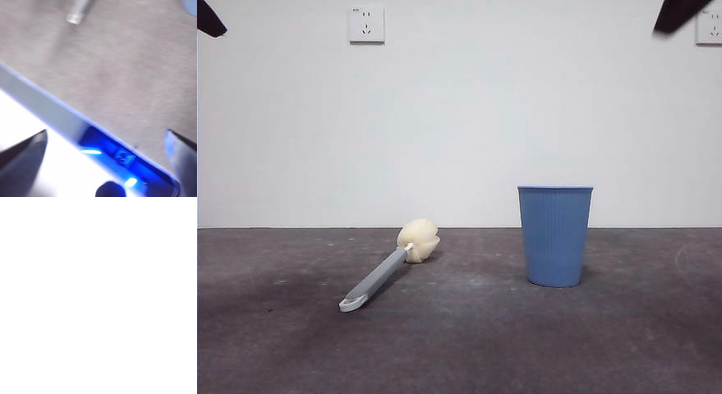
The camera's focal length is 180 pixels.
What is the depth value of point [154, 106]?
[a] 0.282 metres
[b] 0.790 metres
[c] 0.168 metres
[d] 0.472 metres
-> a
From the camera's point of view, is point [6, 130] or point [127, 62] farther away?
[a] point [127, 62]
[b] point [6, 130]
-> b
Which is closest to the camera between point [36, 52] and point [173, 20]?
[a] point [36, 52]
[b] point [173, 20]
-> b
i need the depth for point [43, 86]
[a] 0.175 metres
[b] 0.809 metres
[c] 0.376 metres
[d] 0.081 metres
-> c
